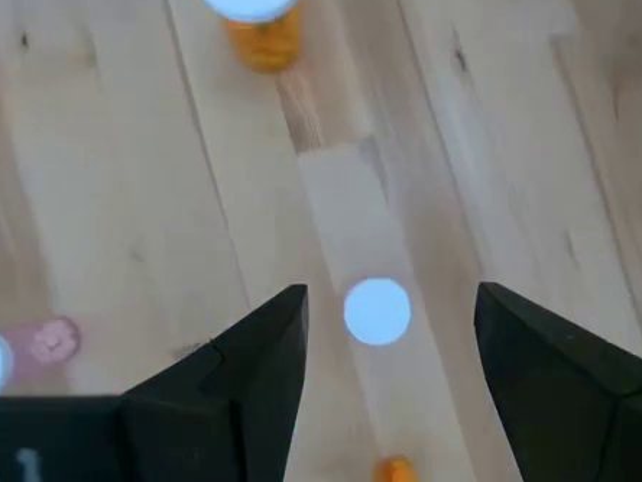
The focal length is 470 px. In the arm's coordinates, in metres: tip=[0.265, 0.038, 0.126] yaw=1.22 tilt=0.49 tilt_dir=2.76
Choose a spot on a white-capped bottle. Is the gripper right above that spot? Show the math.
White-capped bottle: pixel (378, 313)
Going straight down, the gripper lands at: (374, 299)
Offset right in the picture ≈ 0.001 m
Offset up in the picture ≈ -0.005 m
Picture right, in the arm's axes = (cos(yaw), sin(yaw)) = (cos(1.22), sin(1.22)) = (0.344, 0.939)
Picture up, in the arm's axes = (-sin(yaw), cos(yaw)) = (-0.939, 0.344)
Move = offset right × picture right + offset up × picture up = 0.001 × (0.344, 0.939) + (-0.005) × (-0.939, 0.344) = (0.005, -0.001) m
Goal = tip + move = (0.265, 0.038) + (0.005, -0.001) = (0.270, 0.037) m
Length of the move = √(0.005² + (-0.001)²) = 0.005 m
Lined up (within 0.02 m)? 0.005 < 0.02, so yes
